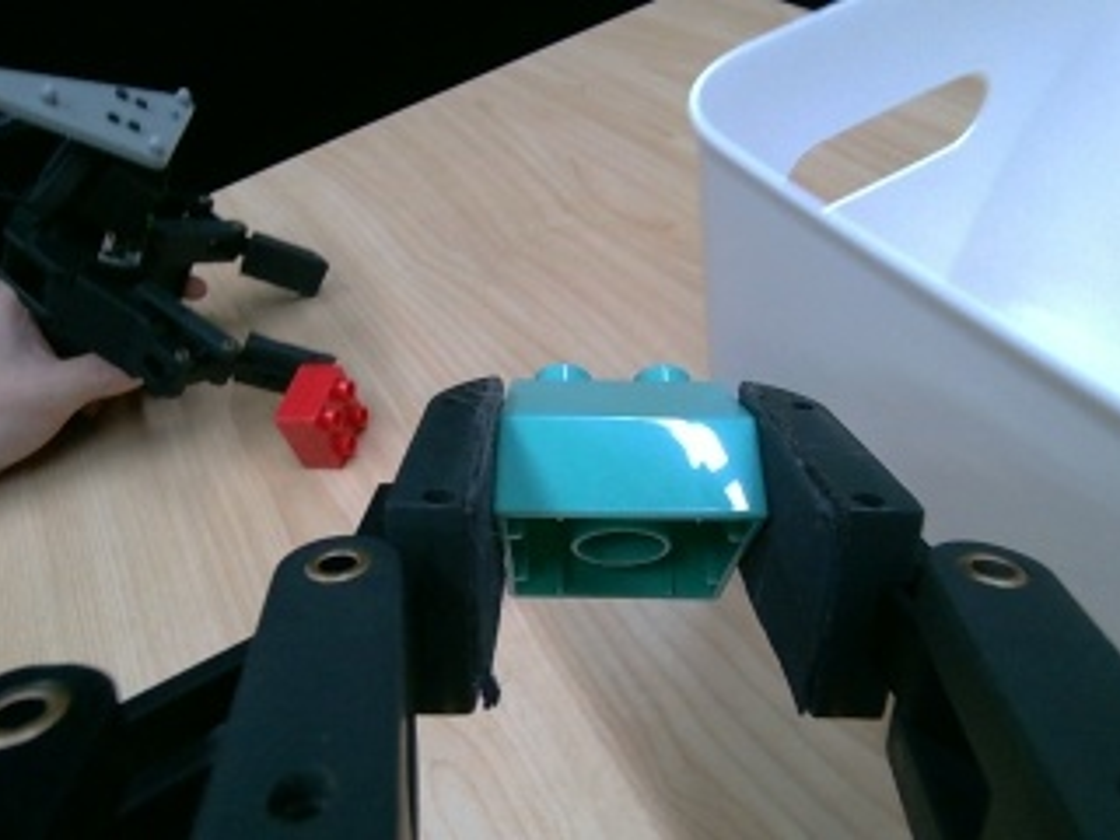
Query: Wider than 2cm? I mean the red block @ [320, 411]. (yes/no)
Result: yes
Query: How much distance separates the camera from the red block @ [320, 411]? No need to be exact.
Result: 0.30m
